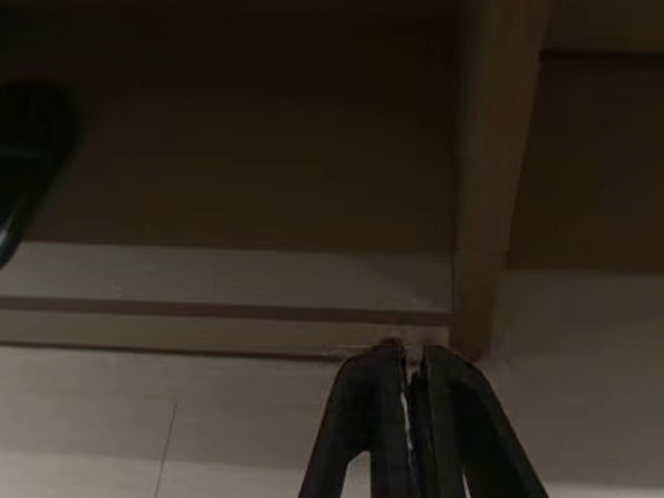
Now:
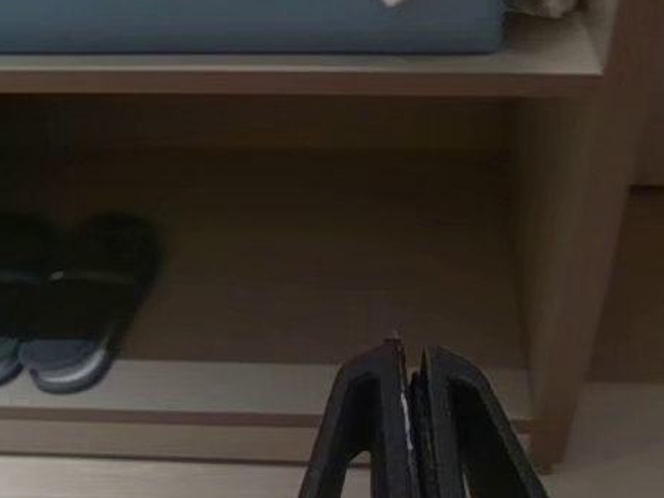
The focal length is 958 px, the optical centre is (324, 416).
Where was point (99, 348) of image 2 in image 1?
[1, 230]
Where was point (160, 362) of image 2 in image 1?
[70, 245]
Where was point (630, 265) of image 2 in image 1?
[584, 141]
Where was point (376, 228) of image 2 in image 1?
[309, 99]
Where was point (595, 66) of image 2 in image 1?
out of view
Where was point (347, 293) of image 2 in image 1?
[271, 171]
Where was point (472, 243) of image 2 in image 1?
[410, 116]
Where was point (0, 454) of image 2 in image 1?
out of view
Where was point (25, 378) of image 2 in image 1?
out of view
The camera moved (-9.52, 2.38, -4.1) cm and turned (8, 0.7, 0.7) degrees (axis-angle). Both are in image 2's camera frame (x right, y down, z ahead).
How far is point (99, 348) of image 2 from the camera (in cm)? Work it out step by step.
In image 1: (1, 230)
Lens distortion: small
With the camera's turn undone = (1, 230) rotated by (-8, -0.7, -0.7) degrees = (-8, 369)
Disparity in x = -8 - 99 = -107 px
Pixels from centre = -8 - 324 = -332 px
Depth = (focal length · move right - pixels from centre · move ahead) / disparity = (958 · (-9.52) - (-332) · (-4.1)) / (-107) = (-9120.16 - 1361.2) / (-107) = -10481.36 / (-107) = 98.0 cm
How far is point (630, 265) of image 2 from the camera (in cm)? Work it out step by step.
In image 1: (584, 141)
Lens distortion: small
With the camera's turn undone = (584, 141) rotated by (-8, -0.7, -0.7) degrees = (562, 279)
Disparity in x = 562 - 630 = -68 px
Pixels from centre = 562 - 324 = 238 px
Depth = (focal length · move right - pixels from centre · move ahead) / disparity = (958 · (-9.52) - 238 · (-4.1)) / (-68) = (-9120.16 - (-975.8)) / (-68) = -8144.36 / (-68) = 119.8 cm
